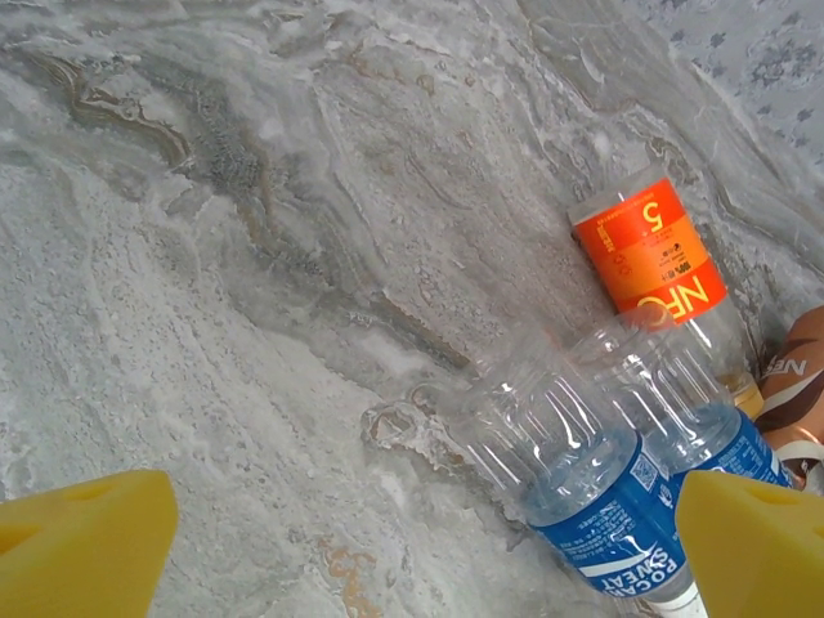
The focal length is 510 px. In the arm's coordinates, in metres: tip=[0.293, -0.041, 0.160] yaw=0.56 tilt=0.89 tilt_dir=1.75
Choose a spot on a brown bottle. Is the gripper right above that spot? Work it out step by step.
Brown bottle: at (792, 386)
Where the gripper would land: (287, 500)
Offset right in the picture ≈ 0.304 m
Offset up in the picture ≈ 0.067 m
Picture right, in the arm's axes = (cos(yaw), sin(yaw)) = (cos(0.56), sin(0.56)) = (0.847, 0.531)
Picture up, in the arm's axes = (-sin(yaw), cos(yaw)) = (-0.531, 0.847)
Move = offset right · picture right + offset up · picture up = 0.304 · (0.847, 0.531) + 0.067 · (-0.531, 0.847) = (0.222, 0.218) m
Target = tip + move = (0.293, -0.041) + (0.222, 0.218) = (0.515, 0.177) m
Length of the move = √(0.222² + 0.218²) = 0.311 m
Lined up (within 0.02 m)? 0.311 ≥ 0.02, so no
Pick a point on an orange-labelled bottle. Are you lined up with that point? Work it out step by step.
Orange-labelled bottle: at (657, 265)
Where the gripper would land: (287, 500)
Offset right in the picture ≈ 0.181 m
Offset up in the picture ≈ 0.120 m
Picture right, in the arm's axes = (cos(yaw), sin(yaw)) = (cos(0.56), sin(0.56)) = (0.847, 0.531)
Picture up, in the arm's axes = (-sin(yaw), cos(yaw)) = (-0.531, 0.847)
Move = offset right · picture right + offset up · picture up = 0.181 · (0.847, 0.531) + 0.120 · (-0.531, 0.847) = (0.090, 0.198) m
Target = tip + move = (0.293, -0.041) + (0.090, 0.198) = (0.383, 0.157) m
Length of the move = √(0.090² + 0.198²) = 0.217 m
Lined up (within 0.02 m)? 0.217 ≥ 0.02, so no
